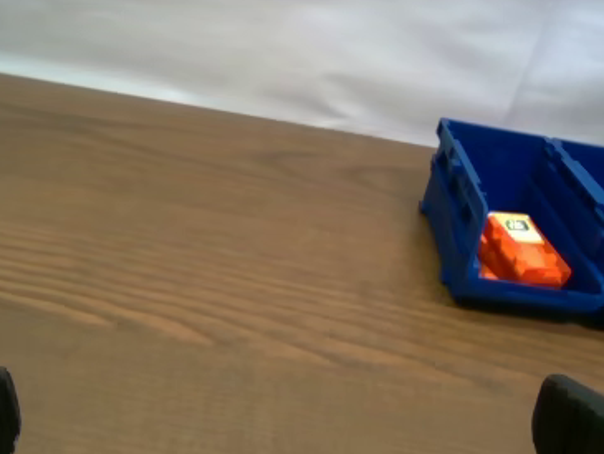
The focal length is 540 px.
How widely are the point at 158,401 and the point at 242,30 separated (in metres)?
0.411

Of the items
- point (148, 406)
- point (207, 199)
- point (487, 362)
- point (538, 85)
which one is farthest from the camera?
point (538, 85)

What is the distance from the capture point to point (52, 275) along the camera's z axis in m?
0.345

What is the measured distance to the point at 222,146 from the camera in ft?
1.767

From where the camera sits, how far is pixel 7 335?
29.8 cm

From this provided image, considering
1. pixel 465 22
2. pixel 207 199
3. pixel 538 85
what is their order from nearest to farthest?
pixel 207 199, pixel 465 22, pixel 538 85

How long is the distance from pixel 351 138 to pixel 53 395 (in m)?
0.429

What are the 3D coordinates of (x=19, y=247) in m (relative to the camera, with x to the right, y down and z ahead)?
(-0.197, 0.014, 0.360)

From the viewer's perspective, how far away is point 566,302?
374 millimetres

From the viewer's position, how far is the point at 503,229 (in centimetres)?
40.2

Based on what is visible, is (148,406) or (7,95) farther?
(7,95)

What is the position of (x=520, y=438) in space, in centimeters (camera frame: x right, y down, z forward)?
(12.0, 11.7, 30.9)

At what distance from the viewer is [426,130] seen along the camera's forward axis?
609 mm

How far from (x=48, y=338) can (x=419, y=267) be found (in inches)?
10.62

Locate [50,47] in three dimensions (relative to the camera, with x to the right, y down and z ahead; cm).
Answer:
(-28.7, -20.4, 58.3)

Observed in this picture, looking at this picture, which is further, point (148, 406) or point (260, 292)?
point (260, 292)

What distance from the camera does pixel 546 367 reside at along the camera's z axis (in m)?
0.360

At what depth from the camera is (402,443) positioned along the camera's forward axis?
292mm

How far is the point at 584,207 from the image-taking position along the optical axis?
40.5 cm

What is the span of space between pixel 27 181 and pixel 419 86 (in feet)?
1.320

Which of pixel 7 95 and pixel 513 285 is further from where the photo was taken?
pixel 7 95

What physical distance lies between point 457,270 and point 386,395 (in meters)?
0.116

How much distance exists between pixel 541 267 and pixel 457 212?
6.8cm
